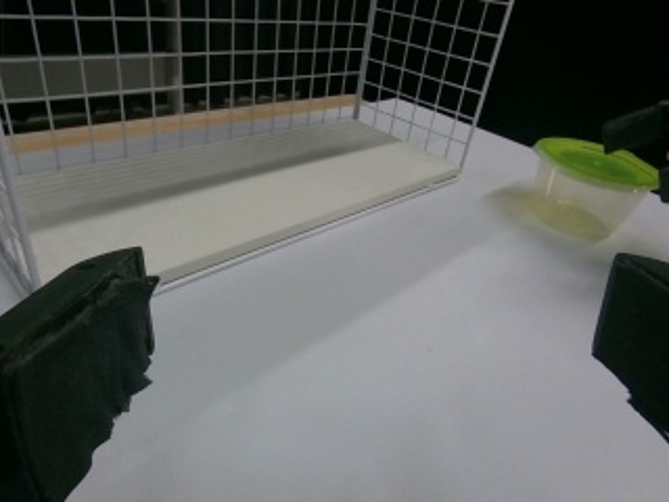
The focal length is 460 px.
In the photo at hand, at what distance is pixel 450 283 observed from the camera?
319 millimetres

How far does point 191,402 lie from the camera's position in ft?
0.681

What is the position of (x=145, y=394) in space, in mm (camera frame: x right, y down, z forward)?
(-87, 66, 207)

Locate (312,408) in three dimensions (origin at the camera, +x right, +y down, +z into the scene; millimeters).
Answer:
(-10, 75, 215)

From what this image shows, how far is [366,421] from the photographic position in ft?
0.701

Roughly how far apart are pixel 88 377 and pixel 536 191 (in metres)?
0.439

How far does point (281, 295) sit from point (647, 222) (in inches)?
15.75

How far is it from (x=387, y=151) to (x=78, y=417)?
44.2cm

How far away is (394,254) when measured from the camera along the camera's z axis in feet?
1.120

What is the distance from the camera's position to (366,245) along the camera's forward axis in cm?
34.5

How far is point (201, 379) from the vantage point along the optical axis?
0.219 m

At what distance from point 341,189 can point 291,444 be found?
0.775ft

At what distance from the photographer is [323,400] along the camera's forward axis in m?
0.220

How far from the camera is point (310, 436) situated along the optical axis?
0.664 feet

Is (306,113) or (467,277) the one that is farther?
(306,113)

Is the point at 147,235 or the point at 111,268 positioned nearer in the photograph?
the point at 111,268

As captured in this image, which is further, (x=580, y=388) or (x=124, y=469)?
(x=580, y=388)

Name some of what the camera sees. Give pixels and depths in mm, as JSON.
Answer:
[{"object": "rack", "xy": [180, 157], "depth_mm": 388}, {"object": "container", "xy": [586, 183], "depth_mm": 379}]
